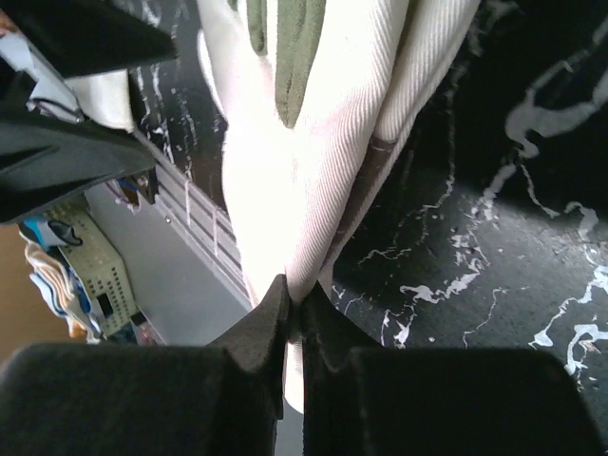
I want to know how far pixel (475, 212) is from the camera. Use centimeters. Answer in a sentence.
I'd estimate 15.8cm.
I want to know how far pixel (97, 145) is from the camera. Use centimeters. Answer in a sentence.
I'd estimate 15.0cm.
I want to know how far pixel (239, 165) is from the camera. Use centimeters. Answer in a sentence.
I'd estimate 21.6cm.
I want to know how far pixel (55, 280) is from the camera. Use centimeters. Answer in a sentence.
I'd estimate 71.4cm.
I want to know how far pixel (369, 303) is from the camera. Use centimeters. Answer in a sentence.
I'd estimate 23.6cm.
